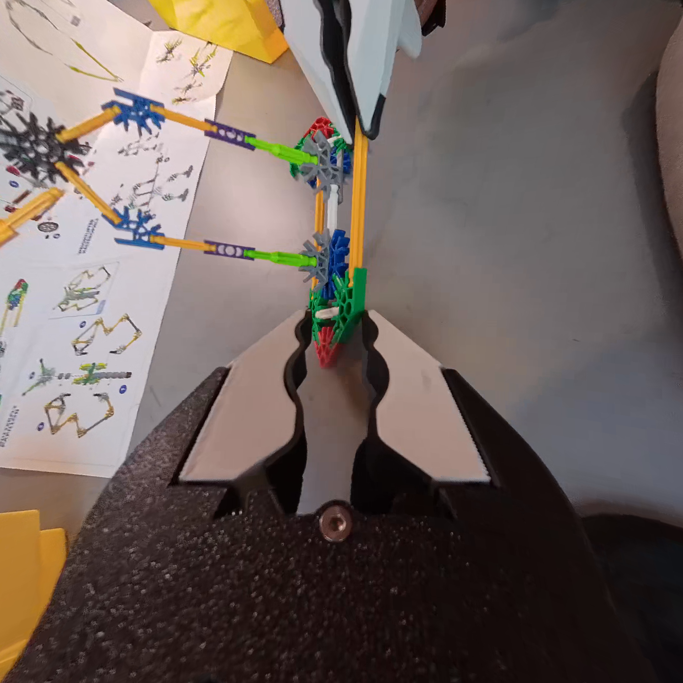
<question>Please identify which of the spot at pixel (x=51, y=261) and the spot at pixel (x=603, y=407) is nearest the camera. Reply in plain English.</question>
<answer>Looking at the spot at pixel (x=51, y=261) and the spot at pixel (x=603, y=407), what sits nearer the lens is the spot at pixel (x=603, y=407).</answer>
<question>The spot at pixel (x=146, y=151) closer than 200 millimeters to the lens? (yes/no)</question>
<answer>No</answer>
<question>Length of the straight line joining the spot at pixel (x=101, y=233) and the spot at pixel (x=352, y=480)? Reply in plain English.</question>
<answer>In the real scene, the spot at pixel (x=101, y=233) and the spot at pixel (x=352, y=480) are separated by 345 millimeters, point to point.</answer>
